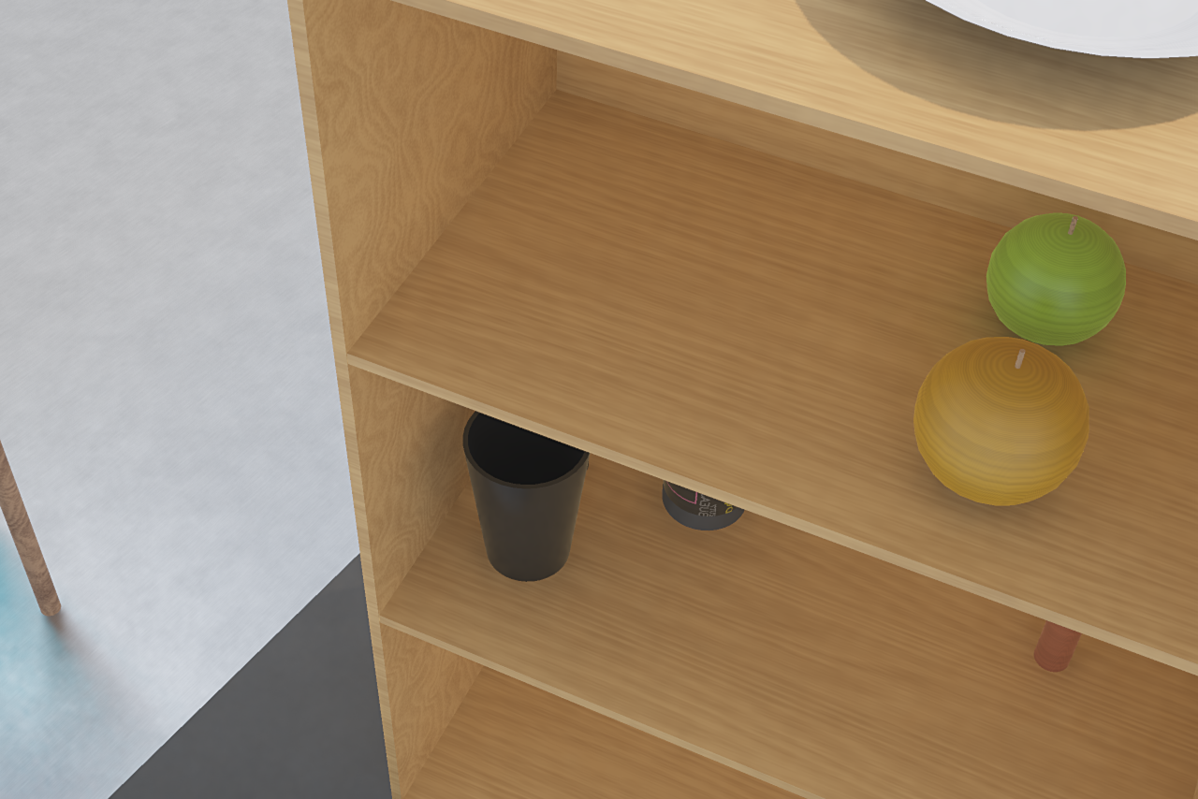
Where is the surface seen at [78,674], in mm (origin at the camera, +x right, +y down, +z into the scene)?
(-700, 369, 2198)

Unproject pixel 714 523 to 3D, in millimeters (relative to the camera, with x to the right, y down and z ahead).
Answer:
(74, 80, 1050)

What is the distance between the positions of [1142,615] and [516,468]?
41.8cm

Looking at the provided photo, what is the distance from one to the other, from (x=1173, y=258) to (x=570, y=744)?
57.1 cm

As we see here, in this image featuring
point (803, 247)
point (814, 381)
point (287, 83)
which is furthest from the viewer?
point (287, 83)

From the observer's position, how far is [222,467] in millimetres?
2448

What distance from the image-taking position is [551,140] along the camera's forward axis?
37.52 inches

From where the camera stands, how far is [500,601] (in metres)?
1.01

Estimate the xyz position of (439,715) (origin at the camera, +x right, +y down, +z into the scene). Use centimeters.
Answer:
(-11.6, 23.0, 118.9)

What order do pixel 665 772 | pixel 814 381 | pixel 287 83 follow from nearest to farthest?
1. pixel 814 381
2. pixel 665 772
3. pixel 287 83

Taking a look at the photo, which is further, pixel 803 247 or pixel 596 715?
pixel 596 715

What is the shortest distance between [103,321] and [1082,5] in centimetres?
223.3

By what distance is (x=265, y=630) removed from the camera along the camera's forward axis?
7.394ft

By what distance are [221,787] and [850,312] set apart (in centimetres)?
61.3

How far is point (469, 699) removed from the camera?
123.2 centimetres

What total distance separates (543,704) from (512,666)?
26.0cm

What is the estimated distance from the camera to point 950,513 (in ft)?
2.54

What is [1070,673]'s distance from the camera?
0.99 meters

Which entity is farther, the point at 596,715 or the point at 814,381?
the point at 596,715

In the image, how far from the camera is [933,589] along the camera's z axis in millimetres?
1028

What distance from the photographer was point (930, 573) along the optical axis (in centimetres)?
75.5

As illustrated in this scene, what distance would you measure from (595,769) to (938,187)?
51.6 cm
